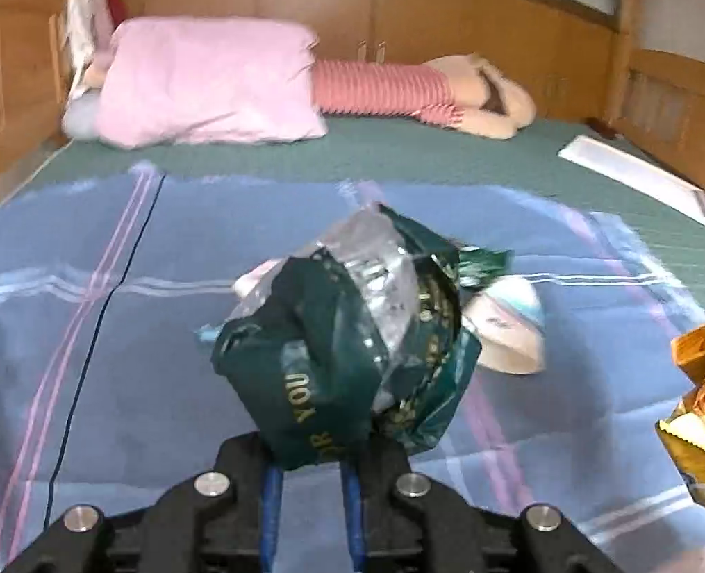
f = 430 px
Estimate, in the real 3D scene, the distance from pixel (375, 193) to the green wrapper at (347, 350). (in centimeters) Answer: I'd say 58.6 cm.
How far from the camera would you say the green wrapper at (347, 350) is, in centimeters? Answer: It's roughly 7.5 cm from the lens.
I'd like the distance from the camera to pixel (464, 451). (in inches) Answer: I'd say 11.3 in.
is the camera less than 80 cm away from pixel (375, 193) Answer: yes
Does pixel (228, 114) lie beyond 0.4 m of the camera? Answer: yes
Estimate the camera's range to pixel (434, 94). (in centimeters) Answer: It's roughly 104.9 cm from the lens.
